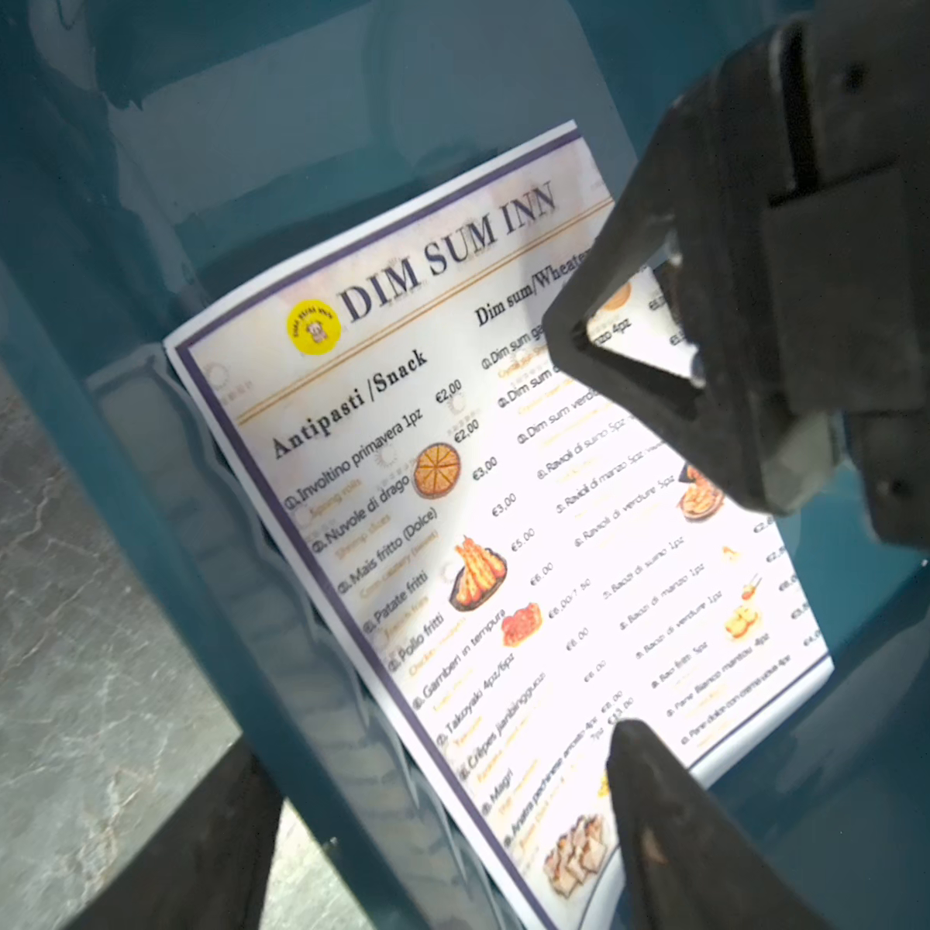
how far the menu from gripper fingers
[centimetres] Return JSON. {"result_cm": 7.8}
